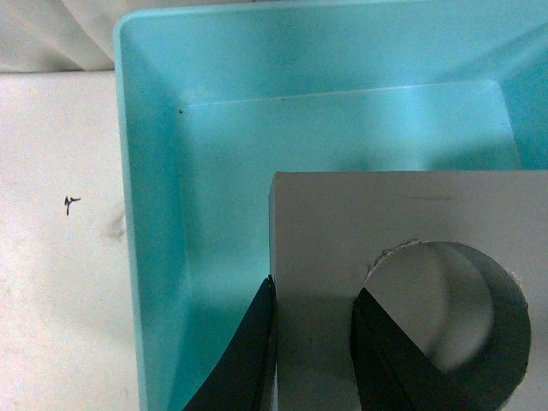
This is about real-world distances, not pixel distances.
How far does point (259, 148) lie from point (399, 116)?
4.93 inches

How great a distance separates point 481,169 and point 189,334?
0.906 feet

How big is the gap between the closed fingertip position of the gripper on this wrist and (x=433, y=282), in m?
0.043

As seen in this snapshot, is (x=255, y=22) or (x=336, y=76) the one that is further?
(x=336, y=76)

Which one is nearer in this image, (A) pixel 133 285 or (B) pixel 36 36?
(A) pixel 133 285

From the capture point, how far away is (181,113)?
272 millimetres

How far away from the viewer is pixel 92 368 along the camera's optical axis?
25.0 centimetres

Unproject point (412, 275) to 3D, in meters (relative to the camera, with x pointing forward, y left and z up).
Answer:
(0.108, -0.044, -0.021)

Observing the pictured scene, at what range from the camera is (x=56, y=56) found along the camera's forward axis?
257 millimetres

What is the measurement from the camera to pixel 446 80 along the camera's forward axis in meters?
0.298

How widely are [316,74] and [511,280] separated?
208 millimetres

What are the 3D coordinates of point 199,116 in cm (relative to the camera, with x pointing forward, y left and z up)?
(27.5, 6.0, 7.6)

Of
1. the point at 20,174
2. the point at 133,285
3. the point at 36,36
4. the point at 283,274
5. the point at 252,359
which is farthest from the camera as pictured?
the point at 20,174

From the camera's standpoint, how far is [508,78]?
29.6cm

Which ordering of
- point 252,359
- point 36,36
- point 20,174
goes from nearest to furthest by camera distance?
point 252,359
point 36,36
point 20,174

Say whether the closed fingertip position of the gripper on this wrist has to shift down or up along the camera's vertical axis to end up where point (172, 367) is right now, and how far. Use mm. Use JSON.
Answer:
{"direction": "down", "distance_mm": 69}

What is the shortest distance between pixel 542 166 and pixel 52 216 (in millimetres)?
398

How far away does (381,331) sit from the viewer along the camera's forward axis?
77 mm

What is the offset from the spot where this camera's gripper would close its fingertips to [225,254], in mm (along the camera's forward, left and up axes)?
(160, 45, -12)

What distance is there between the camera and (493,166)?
0.296m

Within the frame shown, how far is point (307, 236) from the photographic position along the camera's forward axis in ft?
0.311

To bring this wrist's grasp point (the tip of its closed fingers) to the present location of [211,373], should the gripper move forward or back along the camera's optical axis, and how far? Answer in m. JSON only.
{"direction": "back", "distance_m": 0.036}

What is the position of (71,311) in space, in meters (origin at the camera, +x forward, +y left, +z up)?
(0.255, 0.152, -0.076)

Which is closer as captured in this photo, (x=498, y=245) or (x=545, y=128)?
(x=498, y=245)

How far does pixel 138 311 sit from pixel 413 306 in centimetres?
12.1

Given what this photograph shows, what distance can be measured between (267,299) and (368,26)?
197mm

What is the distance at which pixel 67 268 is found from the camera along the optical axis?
25.9 cm
